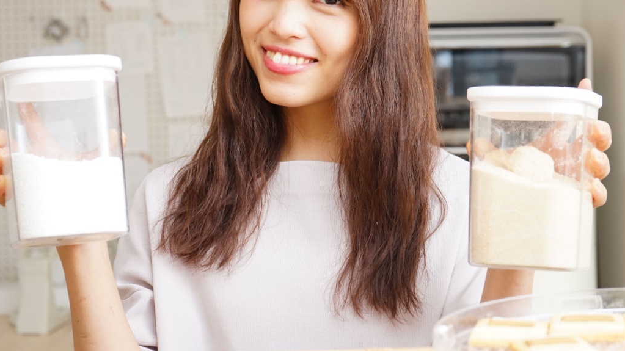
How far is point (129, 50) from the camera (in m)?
2.72
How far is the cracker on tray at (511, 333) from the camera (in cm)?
47.3
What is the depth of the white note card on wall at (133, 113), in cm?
272.1
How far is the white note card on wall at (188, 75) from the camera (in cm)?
272.3
